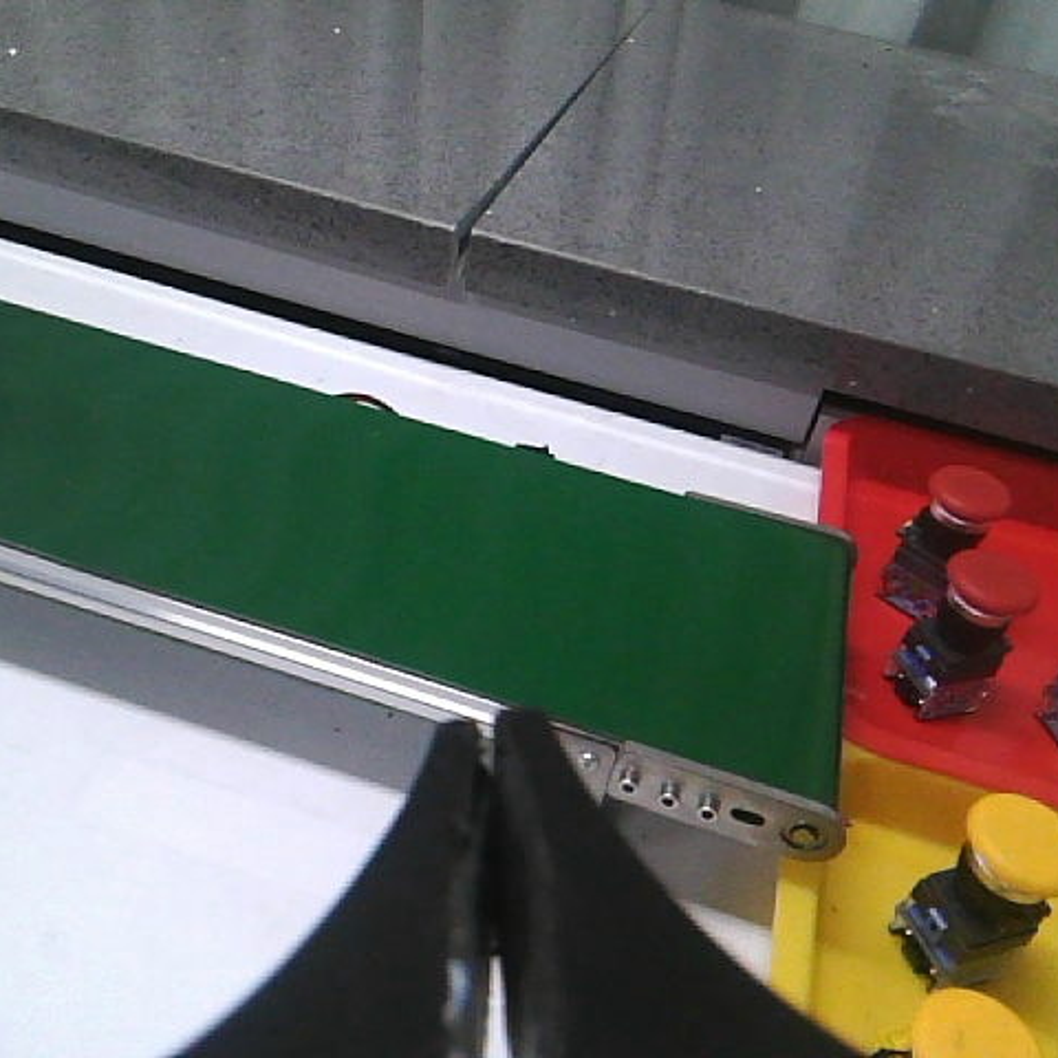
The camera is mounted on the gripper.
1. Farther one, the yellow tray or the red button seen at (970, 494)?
The red button
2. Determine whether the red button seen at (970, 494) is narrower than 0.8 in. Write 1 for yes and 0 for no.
0
